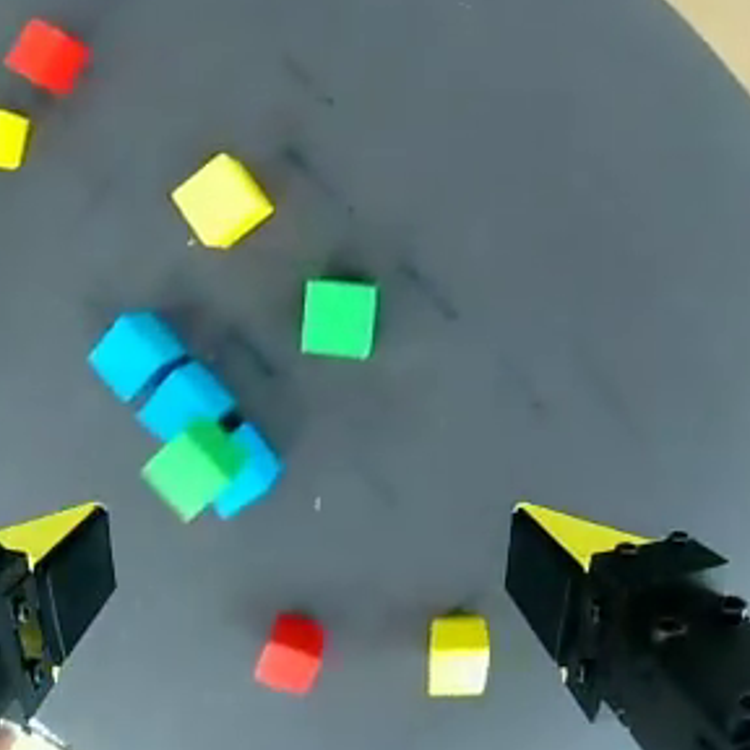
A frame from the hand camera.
In top-left-origin pixel coordinates, is the y of the loose green cube at [342, 319] minus the y of the stacked green cube at [191, 470] positive or negative?
negative

If this image were split down the middle into two tiles, which tile would hold the stacked green cube at [191, 470], right or left?
left

To shift a digital zoom from framing the stacked green cube at [191, 470] to framing the loose green cube at [342, 319], which horizontal direction must the view pan in the image, right or left?
right

Which of the stacked green cube at [191, 470] or the loose green cube at [342, 319] survives longer if the picture is cropped upward from its bottom?
the loose green cube

